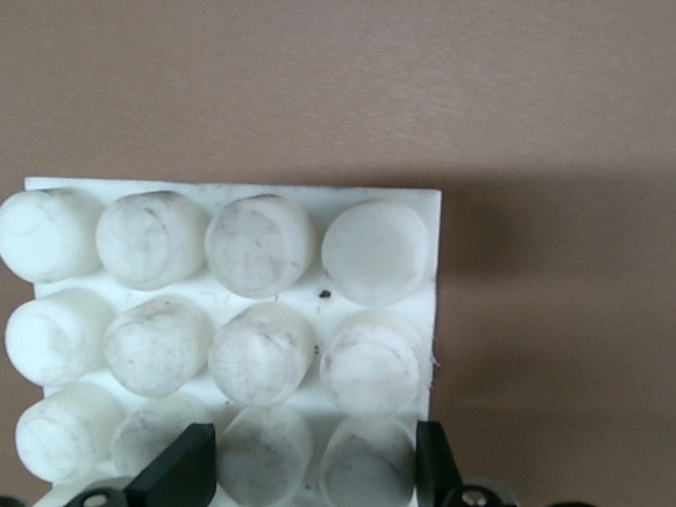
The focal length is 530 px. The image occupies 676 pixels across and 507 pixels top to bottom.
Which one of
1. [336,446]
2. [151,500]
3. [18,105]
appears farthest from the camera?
[18,105]

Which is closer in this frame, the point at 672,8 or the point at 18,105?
the point at 672,8

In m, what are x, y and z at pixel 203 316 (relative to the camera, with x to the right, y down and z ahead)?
(-0.039, 0.018, 0.153)

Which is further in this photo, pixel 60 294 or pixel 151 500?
pixel 60 294

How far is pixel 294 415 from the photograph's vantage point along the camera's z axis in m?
0.150

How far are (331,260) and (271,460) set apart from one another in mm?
58

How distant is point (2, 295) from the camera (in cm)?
17.7

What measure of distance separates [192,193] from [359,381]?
0.071 m

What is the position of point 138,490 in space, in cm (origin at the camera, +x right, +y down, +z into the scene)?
(-4.3, 5.1, 11.4)

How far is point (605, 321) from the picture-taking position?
0.143 meters

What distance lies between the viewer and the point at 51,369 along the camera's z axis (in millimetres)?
151

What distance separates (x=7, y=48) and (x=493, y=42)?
0.467 feet

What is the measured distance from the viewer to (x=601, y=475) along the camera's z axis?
0.494 ft

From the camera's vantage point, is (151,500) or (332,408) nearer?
(151,500)

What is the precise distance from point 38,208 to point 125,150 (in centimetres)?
3.0

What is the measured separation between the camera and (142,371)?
5.67 inches

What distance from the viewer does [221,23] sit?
0.147 metres

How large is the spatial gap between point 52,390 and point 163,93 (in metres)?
0.099

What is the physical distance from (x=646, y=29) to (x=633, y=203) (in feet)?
0.142

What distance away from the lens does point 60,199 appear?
0.146m

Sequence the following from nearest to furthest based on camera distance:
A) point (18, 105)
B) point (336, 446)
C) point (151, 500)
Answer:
1. point (151, 500)
2. point (336, 446)
3. point (18, 105)

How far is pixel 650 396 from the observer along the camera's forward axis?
0.473 feet

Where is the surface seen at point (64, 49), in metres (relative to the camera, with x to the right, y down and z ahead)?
(-0.081, -0.060, 0.157)
